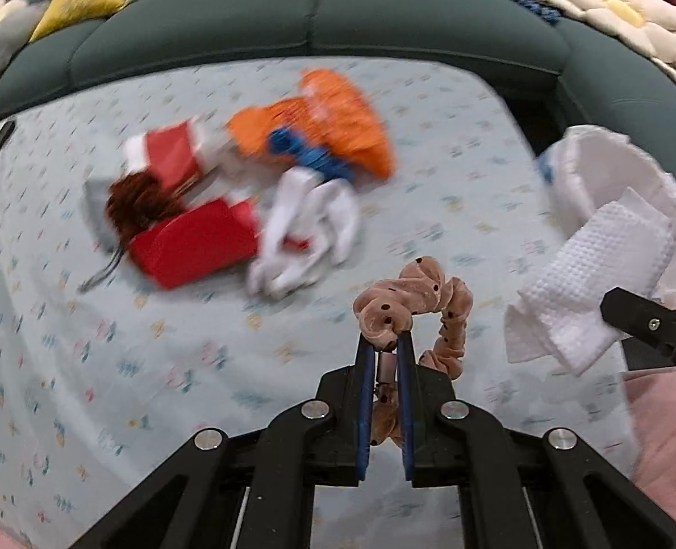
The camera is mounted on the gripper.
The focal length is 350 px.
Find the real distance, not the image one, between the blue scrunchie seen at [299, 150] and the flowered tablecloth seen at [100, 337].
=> about 22.5 centimetres
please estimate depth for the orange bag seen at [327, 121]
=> about 27.9 centimetres
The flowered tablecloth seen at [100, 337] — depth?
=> about 22.8 centimetres
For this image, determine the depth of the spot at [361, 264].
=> about 26.4 centimetres
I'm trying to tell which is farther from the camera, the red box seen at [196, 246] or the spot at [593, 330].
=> the red box seen at [196, 246]
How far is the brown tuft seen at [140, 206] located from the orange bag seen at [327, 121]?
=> about 17.1 centimetres
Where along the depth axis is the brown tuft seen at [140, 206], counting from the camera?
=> about 23.9 centimetres
